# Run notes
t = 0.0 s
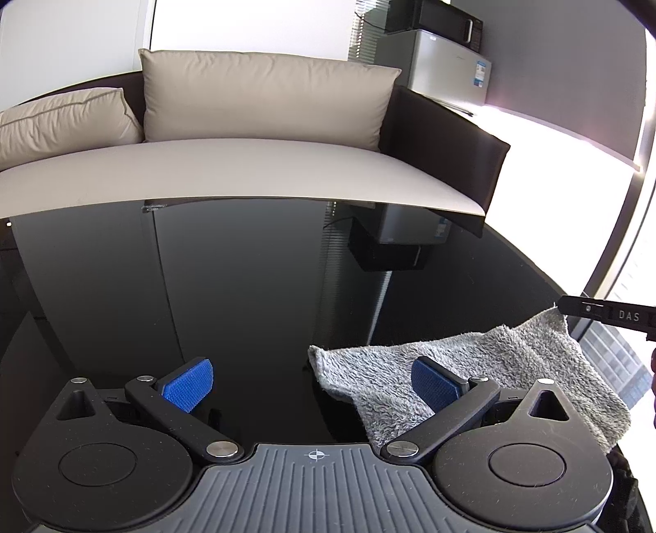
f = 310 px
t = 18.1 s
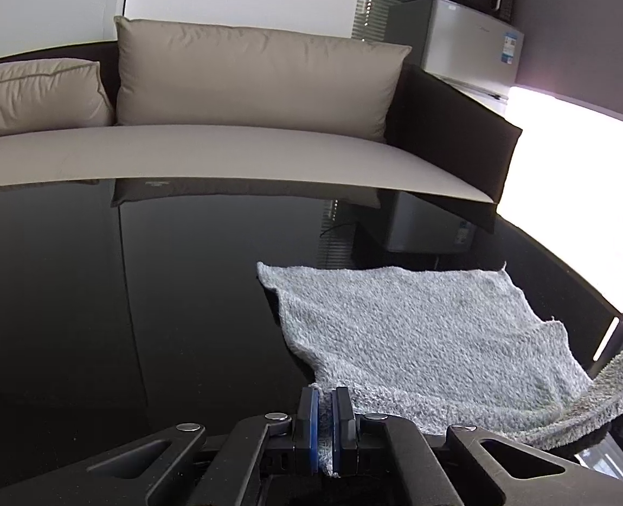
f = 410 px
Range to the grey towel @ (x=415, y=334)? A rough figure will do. 30 cm.
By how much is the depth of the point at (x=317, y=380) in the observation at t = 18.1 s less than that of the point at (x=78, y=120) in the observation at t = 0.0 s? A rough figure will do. 43 cm.
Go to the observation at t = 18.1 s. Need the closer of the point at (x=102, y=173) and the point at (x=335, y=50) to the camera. The point at (x=102, y=173).
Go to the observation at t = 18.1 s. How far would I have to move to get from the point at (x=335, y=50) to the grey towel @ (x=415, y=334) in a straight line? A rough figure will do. 117 cm.
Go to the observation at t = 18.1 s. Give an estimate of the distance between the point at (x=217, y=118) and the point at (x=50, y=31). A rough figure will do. 87 cm.
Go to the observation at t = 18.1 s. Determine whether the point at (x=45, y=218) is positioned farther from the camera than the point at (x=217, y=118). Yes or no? No.
